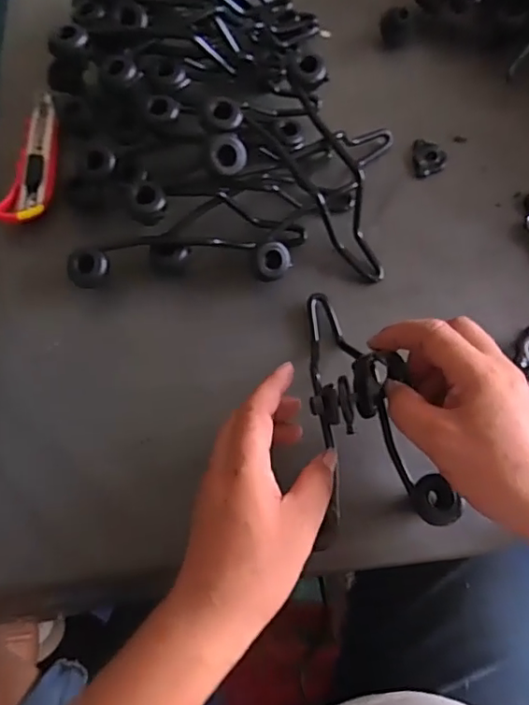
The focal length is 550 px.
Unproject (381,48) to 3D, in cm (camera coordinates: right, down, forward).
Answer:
(12.3, -31.8, 58.0)

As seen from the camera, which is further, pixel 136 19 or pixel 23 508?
pixel 136 19

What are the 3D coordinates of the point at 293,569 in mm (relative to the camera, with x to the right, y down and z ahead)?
(17, 123, 315)

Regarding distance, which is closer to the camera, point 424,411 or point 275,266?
point 424,411

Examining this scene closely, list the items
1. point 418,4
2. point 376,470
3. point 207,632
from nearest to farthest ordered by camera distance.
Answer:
point 207,632 → point 376,470 → point 418,4

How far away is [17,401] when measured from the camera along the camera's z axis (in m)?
0.435

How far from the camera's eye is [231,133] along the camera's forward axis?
1.411ft

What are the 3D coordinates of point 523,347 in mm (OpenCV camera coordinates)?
(208, -4, 444)

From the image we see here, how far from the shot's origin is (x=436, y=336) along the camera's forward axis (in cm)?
33.3

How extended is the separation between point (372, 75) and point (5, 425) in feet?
1.588

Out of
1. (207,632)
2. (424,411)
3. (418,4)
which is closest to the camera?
(207,632)

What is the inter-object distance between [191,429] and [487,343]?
0.774 feet

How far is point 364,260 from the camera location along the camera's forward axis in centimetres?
48.0

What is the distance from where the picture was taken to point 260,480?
0.328m

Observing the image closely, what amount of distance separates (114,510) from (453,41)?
55.5 cm

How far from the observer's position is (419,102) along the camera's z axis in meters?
0.554

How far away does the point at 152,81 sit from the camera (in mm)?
472

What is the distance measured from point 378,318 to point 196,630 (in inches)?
10.91

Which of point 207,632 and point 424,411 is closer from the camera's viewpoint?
point 207,632

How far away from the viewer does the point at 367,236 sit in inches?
19.41

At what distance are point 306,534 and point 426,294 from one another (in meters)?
0.248

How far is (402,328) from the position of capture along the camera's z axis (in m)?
0.350

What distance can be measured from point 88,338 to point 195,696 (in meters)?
0.280
